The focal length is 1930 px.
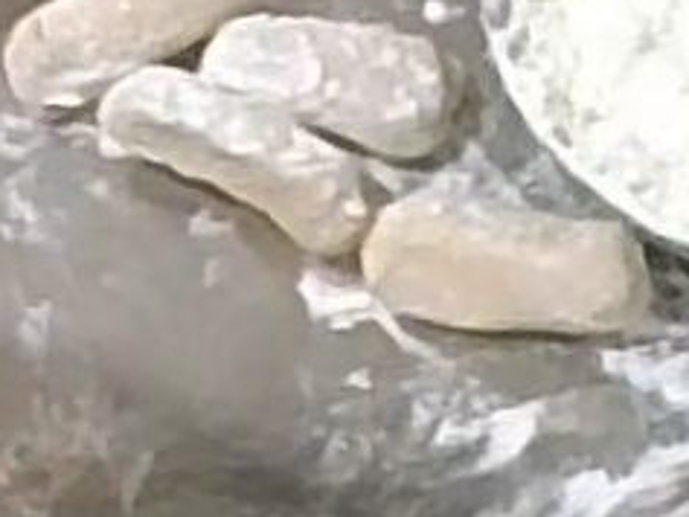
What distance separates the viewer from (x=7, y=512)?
64.7cm

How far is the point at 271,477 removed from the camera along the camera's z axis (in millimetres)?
657

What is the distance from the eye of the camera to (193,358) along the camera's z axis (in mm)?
672

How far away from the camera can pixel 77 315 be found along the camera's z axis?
67.7cm

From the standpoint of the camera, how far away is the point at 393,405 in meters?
0.67

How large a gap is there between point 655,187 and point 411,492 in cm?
13.3

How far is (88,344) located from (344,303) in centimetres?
9.1

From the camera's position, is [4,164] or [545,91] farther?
[4,164]

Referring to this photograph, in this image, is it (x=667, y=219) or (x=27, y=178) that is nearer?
(x=667, y=219)

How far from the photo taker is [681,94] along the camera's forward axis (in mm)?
638

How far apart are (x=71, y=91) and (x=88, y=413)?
4.65 inches

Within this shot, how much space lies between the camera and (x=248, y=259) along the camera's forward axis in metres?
0.69

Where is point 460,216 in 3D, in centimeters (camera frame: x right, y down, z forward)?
(4.0, -1.4, 66.6)

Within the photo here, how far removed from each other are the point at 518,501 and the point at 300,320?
0.322 ft

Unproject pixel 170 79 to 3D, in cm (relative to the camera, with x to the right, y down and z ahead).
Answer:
(-6.1, -6.3, 67.4)

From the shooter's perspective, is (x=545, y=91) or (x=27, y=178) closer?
(x=545, y=91)

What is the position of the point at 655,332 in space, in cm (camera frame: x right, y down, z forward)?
(10.9, 2.6, 68.0)

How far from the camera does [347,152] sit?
68.2 cm

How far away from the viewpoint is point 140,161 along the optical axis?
2.287ft

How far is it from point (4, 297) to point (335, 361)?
0.392 ft

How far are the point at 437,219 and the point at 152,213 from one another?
0.348ft
